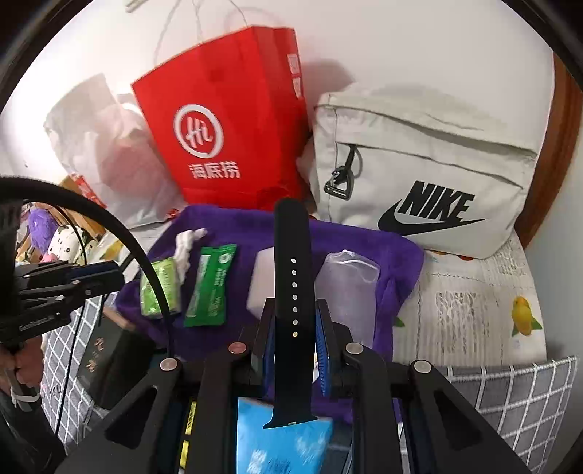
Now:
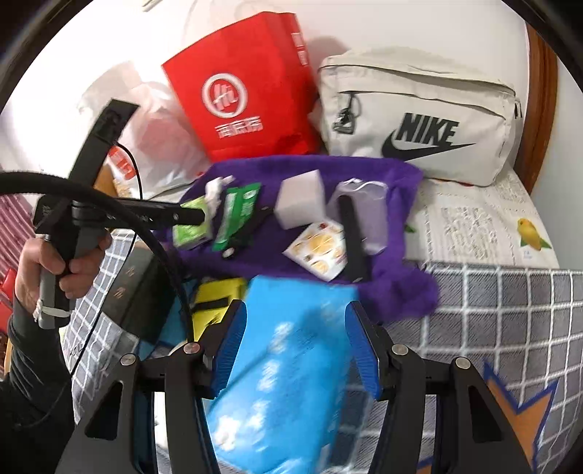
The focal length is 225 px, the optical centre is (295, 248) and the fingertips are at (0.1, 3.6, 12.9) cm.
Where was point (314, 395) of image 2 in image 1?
out of view
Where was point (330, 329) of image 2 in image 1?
[305, 461]
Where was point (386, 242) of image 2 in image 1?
[372, 341]
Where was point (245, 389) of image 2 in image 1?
out of view
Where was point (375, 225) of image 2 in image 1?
[363, 316]
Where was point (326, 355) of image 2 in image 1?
out of view
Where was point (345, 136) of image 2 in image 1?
[338, 200]
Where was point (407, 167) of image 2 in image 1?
[407, 246]
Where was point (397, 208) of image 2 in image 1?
[390, 308]
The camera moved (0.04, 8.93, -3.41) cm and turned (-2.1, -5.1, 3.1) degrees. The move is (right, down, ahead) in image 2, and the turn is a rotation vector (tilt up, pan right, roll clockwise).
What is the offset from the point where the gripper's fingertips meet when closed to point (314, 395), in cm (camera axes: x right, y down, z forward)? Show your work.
Same point in image 1: out of view, so can't triangulate
Depth by eye ~ 11.7 cm
Right of the camera ~ 1.2 cm
Down from the camera ~ 9.1 cm
From the fingertips = (right, down, depth) - fingertips = (1.2, 9.1, 11.7) - (0.1, 3.6, 12.9) = (1.1, 5.5, -1.2) cm
Would closing now pinch that exact spot? no
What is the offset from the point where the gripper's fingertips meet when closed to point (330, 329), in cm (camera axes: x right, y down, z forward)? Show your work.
Same point in image 1: (305, 461)
Lens distortion: too large to triangulate
Depth by eye ~ 14.2 cm
Right of the camera ~ 2.3 cm
Down from the camera ~ 5.4 cm
From the fingertips = (right, down, depth) - fingertips = (2.3, 5.4, 14.2) - (0.1, 3.6, 12.9) = (2.2, 1.8, 1.3) cm
Would closing now pinch that exact spot? no
